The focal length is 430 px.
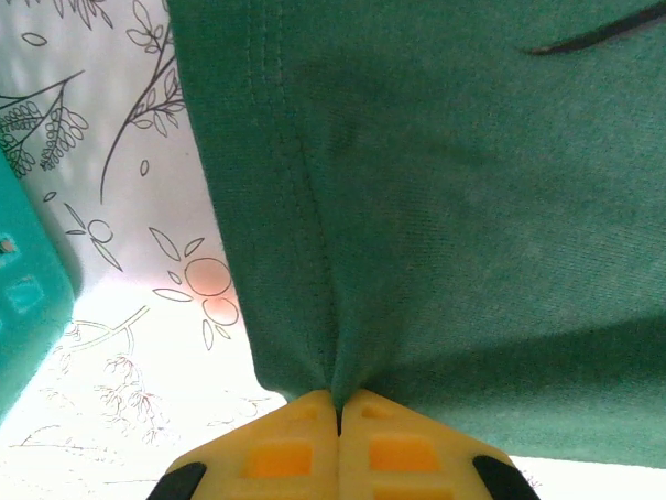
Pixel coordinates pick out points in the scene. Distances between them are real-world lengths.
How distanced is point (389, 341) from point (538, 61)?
62 mm

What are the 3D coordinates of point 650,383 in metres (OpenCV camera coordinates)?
(0.067, 0.028, 0.090)

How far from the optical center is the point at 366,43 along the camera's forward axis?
7.6 cm

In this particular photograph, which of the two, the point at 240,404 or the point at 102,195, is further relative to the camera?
the point at 240,404

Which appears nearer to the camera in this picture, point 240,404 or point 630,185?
point 630,185

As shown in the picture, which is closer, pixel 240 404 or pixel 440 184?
pixel 440 184

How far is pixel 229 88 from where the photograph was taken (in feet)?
0.276

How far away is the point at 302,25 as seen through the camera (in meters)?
0.077

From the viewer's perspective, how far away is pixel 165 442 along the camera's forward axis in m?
0.140

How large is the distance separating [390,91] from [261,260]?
0.148 ft

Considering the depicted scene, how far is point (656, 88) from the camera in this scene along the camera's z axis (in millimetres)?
71

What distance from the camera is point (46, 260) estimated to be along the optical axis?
0.352ft

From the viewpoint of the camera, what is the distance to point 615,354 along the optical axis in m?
0.090

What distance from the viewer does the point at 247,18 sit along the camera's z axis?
7.8 centimetres

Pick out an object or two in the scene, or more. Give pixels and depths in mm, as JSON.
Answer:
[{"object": "green t-shirt", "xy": [470, 209], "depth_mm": 85}]

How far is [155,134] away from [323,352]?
6.2 centimetres

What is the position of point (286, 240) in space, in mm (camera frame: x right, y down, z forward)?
(-10, -2, 94)
